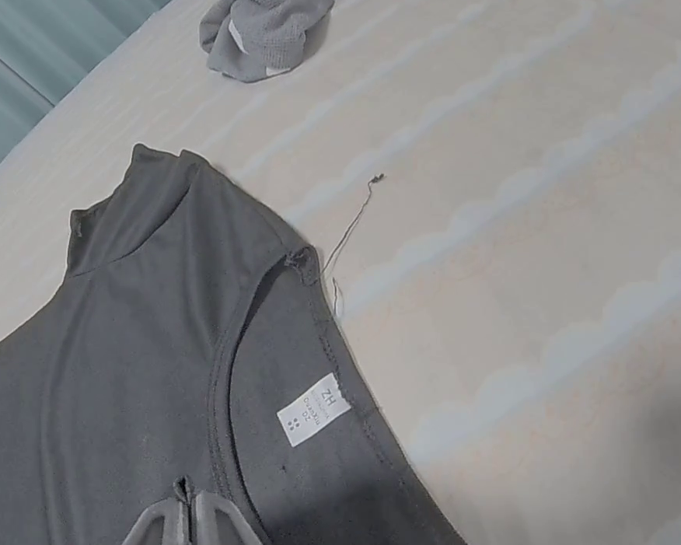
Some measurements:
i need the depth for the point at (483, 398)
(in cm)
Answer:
15.7
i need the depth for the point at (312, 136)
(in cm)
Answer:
29.1
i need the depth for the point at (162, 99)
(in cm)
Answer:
48.7
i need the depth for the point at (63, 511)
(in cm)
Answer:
18.1
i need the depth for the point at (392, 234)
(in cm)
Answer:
21.7
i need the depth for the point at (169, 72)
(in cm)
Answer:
54.3
